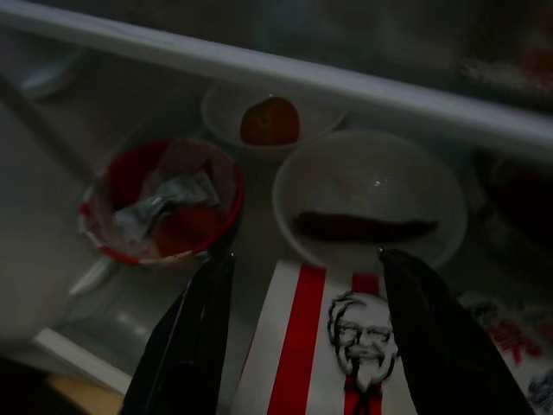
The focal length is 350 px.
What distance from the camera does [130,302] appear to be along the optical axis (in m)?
0.338

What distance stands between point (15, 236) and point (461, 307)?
0.959 feet

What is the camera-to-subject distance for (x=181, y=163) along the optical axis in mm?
339

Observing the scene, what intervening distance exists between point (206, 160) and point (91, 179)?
3.97 inches

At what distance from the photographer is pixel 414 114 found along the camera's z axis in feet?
0.302

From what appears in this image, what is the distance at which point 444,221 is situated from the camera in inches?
11.86

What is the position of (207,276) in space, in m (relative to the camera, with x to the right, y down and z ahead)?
(-0.018, 0.019, 0.093)

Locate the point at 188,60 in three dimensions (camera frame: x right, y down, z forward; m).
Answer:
(-0.028, -0.046, 0.112)

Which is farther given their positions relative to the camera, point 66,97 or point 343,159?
point 343,159

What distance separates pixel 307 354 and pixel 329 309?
32 millimetres

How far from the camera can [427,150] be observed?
345 millimetres

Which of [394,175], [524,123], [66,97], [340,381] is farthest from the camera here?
[394,175]

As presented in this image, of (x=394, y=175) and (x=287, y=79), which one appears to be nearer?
(x=287, y=79)

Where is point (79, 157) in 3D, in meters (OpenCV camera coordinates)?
(-0.158, -0.036, 0.281)

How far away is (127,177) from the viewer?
32.3 centimetres

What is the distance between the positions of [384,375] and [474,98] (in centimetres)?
14.5

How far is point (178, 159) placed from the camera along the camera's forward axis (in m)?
0.336

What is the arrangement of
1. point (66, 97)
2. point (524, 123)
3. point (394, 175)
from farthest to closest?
point (394, 175), point (66, 97), point (524, 123)

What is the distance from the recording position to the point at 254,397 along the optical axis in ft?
0.545

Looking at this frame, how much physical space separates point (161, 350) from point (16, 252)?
10.02 inches

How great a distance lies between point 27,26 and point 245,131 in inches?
9.39

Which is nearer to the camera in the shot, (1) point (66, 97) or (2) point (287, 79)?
(2) point (287, 79)

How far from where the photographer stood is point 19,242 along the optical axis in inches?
10.21
